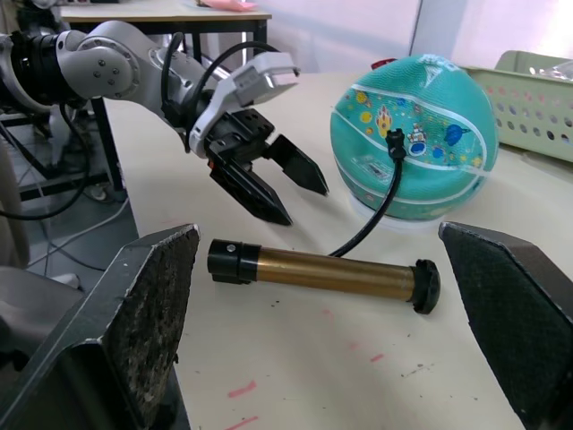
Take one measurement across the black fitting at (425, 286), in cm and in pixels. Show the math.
Actual span ≈ 4.3 cm
Opposite edges: (422, 314), (428, 259)
Span in the image = √((428 - 422)² + (314 - 259)²) = 55 px
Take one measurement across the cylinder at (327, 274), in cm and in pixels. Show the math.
Actual span ≈ 18.2 cm
Opposite edges: (207, 259), (438, 288)
Span in the image = √((438 - 207)² + (288 - 259)²) = 233 px
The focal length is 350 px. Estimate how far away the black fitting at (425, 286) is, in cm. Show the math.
Distance from the camera = focal length × actual span / span in the image = 350 × 4.3 / 55 = 27.4 cm
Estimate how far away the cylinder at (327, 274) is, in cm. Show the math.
Distance from the camera = focal length × actual span / span in the image = 350 × 18.2 / 233 = 27.3 cm
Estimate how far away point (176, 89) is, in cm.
30.5
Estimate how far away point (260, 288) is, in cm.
30.7
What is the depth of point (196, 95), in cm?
29.6
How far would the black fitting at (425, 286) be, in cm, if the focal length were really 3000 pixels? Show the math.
Distance from the camera = focal length × actual span / span in the image = 3000 × 4.3 / 55 = 234.5 cm
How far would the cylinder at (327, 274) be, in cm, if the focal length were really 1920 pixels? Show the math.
Distance from the camera = focal length × actual span / span in the image = 1920 × 18.2 / 233 = 150.0 cm
